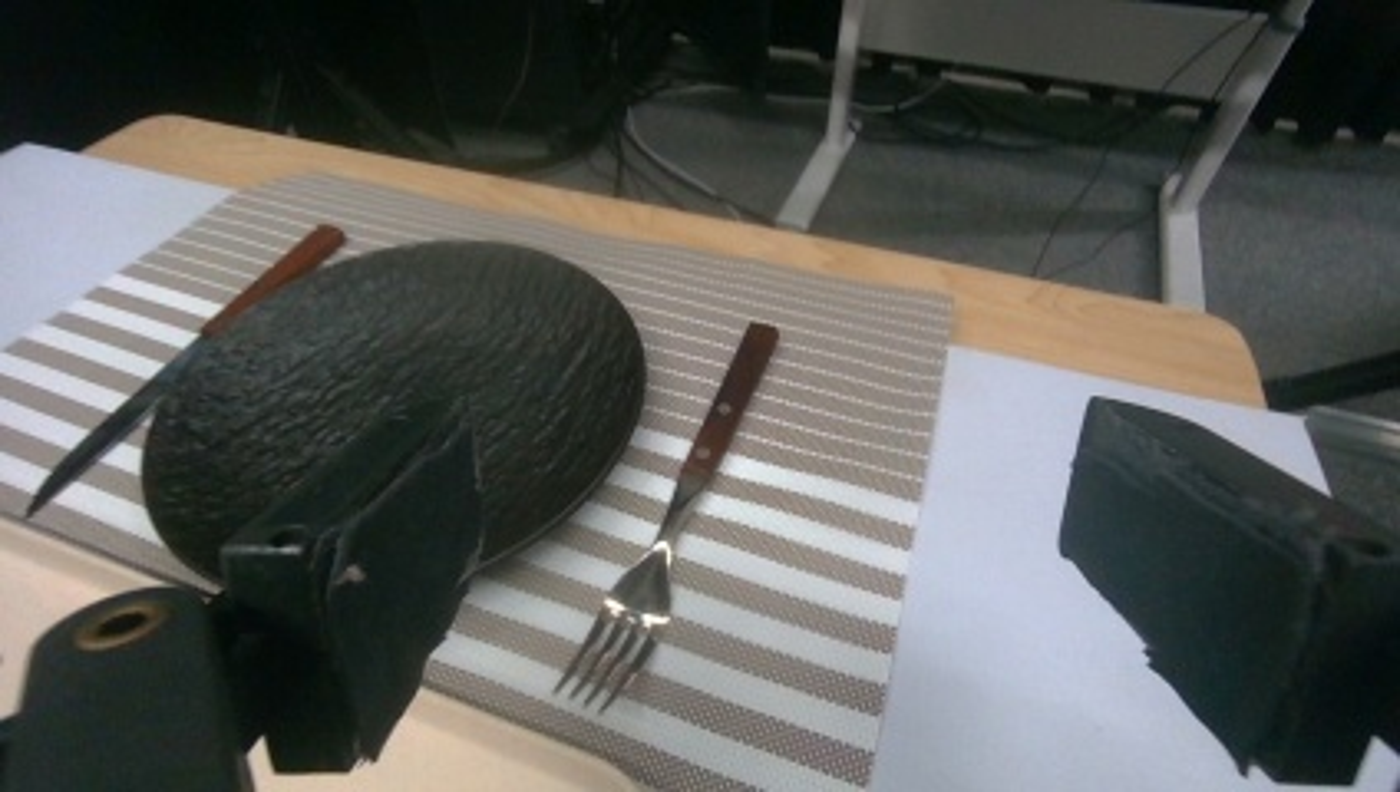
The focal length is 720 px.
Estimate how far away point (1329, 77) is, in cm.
163.8
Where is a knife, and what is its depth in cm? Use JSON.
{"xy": [321, 239], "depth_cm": 41.0}
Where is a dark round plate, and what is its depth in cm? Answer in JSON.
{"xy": [434, 321], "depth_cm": 35.6}
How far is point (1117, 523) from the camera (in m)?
0.09
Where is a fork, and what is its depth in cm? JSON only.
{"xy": [635, 615], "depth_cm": 26.3}
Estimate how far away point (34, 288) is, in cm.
39.5
